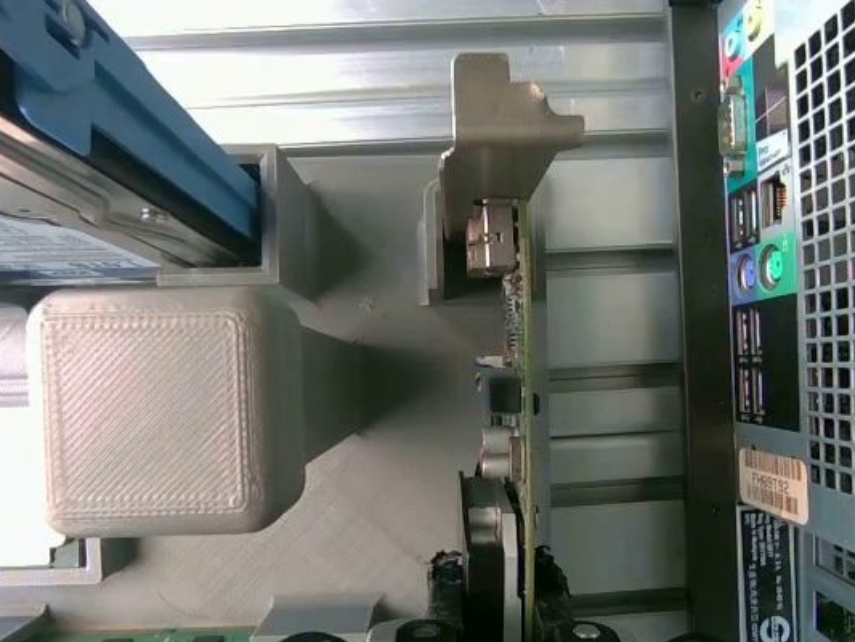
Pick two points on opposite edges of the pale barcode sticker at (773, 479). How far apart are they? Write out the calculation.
Physical size ~ 1.7 cm
Endpoints: (773, 455), (773, 514)
Apparent size = 514 - 455 = 59 px
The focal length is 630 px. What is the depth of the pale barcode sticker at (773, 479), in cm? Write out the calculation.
Distance = focal length * physical size / apparent size = 630 * 1.7 / 59 = 18.2 cm
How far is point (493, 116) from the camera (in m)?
0.09
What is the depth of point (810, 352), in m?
0.16
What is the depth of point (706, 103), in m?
0.20
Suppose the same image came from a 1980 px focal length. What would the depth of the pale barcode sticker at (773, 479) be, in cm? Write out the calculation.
Distance = focal length * physical size / apparent size = 1980 * 1.7 / 59 = 57.1 cm
